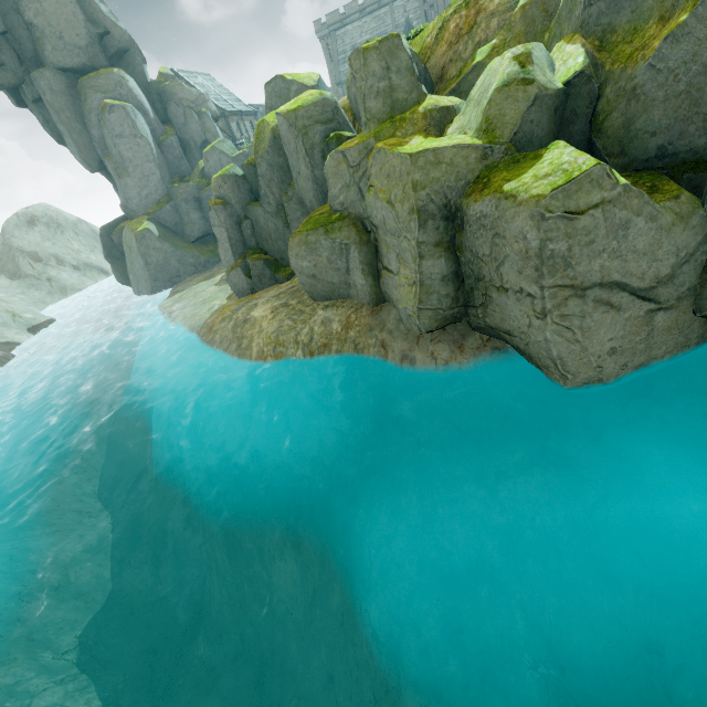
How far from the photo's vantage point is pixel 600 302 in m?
6.43

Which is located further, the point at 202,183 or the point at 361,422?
the point at 202,183

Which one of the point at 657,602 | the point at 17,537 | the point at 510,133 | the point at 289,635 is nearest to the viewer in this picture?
the point at 657,602

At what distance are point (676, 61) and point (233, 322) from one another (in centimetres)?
1481

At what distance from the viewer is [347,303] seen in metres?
12.3

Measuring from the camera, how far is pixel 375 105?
9.61 meters

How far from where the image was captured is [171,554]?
15.1 metres

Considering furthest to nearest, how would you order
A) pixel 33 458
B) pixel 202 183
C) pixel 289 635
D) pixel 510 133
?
1. pixel 202 183
2. pixel 33 458
3. pixel 289 635
4. pixel 510 133

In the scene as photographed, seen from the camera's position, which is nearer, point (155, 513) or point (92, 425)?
point (155, 513)

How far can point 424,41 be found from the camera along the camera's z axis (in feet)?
40.5

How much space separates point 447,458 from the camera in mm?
8500

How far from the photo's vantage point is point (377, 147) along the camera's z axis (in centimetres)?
890

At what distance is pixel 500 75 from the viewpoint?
286 inches

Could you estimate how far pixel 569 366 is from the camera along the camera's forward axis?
716 cm

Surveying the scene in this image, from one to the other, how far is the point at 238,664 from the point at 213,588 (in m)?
2.62

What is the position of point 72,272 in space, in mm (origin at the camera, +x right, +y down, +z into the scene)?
(-42773, -12353, 53781)

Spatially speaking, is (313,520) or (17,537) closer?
(313,520)

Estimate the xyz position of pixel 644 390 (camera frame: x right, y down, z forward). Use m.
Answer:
(6.45, 0.82, 7.83)

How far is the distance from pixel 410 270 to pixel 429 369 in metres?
2.68

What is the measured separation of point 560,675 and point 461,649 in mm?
1692

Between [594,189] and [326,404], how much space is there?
885cm

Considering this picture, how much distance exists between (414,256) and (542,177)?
9.88 ft

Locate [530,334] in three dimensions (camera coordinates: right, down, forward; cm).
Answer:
(371, -40, 739)
